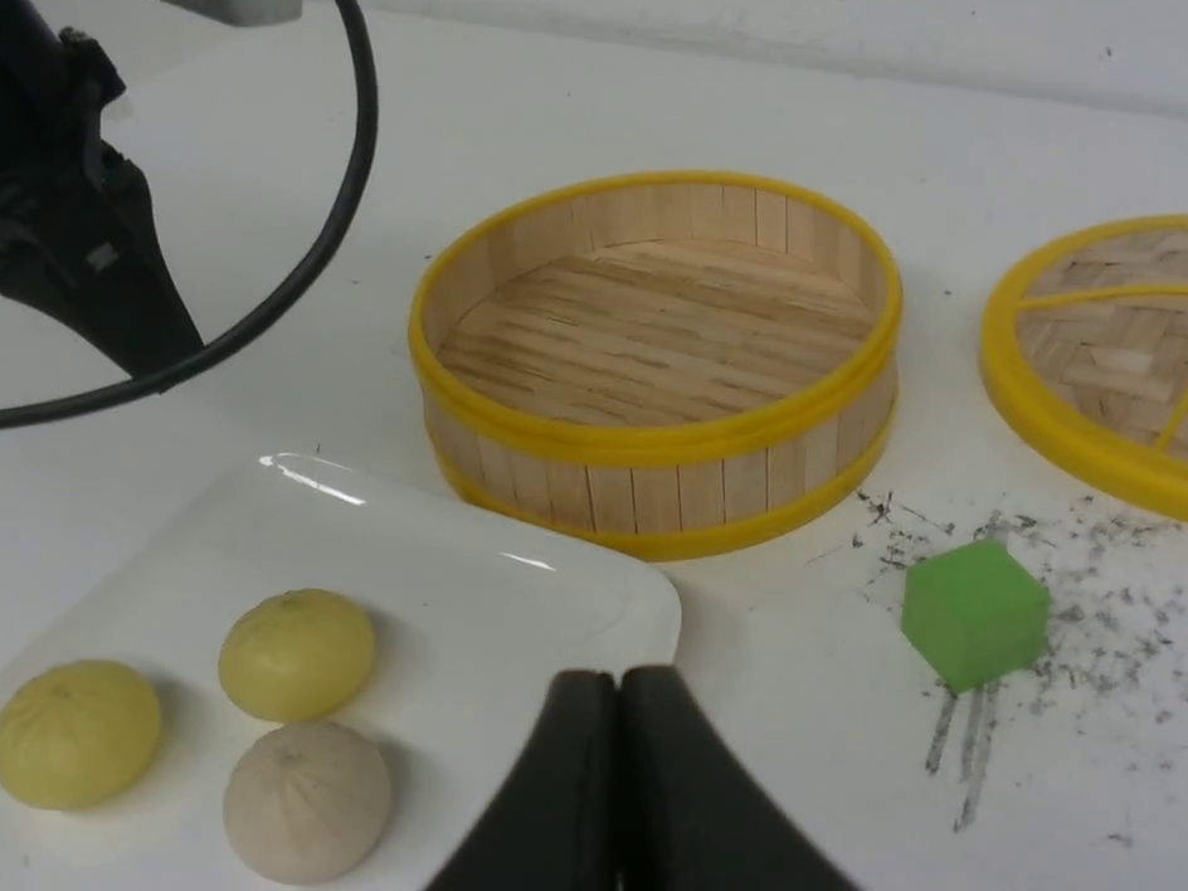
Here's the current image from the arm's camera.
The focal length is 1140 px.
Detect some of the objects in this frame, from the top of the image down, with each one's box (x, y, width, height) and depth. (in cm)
- bamboo steamer basket: [409, 171, 493, 389]; 52.3 cm
- yellow dumpling: [219, 589, 156, 133]; 40.4 cm

